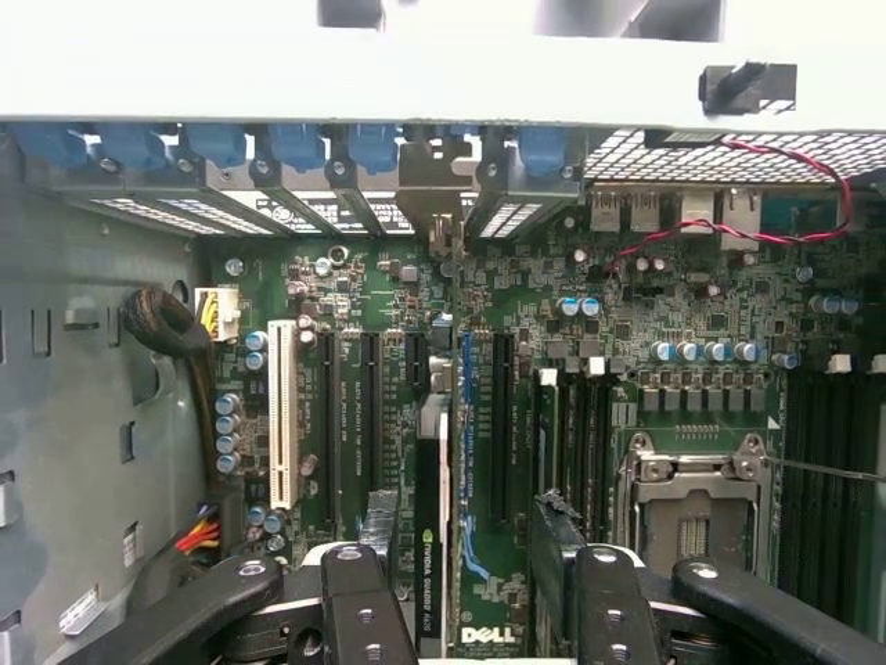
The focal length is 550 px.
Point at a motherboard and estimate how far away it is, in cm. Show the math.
Pixel: (616, 381)
Endpoints: (219, 452), (795, 415)
Size in the image = sqrt((795 - 219)^2 + (452 - 415)^2) = 577 px
Actual size ≈ 27.6 cm
Distance from the camera = focal length * actual size / size in the image = 550 * 27.6 / 577 = 26.3 cm
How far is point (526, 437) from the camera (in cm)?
26.0
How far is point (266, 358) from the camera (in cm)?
25.3
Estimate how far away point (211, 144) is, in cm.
13.4
